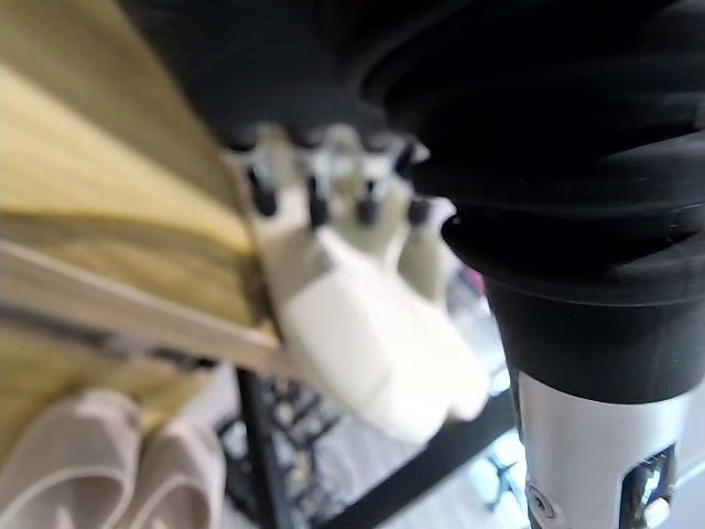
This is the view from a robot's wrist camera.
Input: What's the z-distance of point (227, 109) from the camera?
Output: Roughly 0.095 m
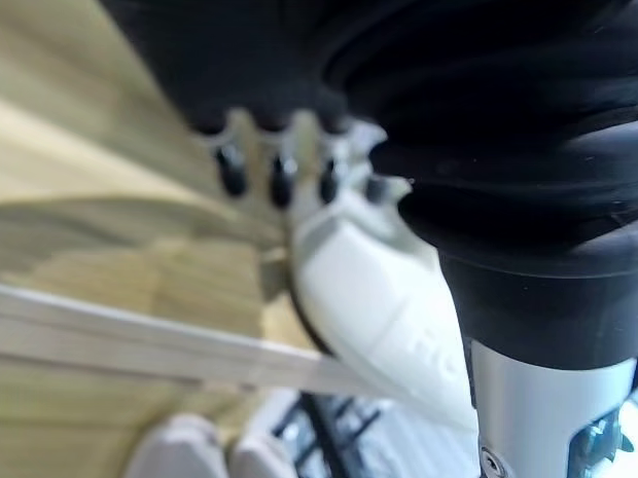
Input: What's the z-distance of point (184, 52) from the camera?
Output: Roughly 0.083 m
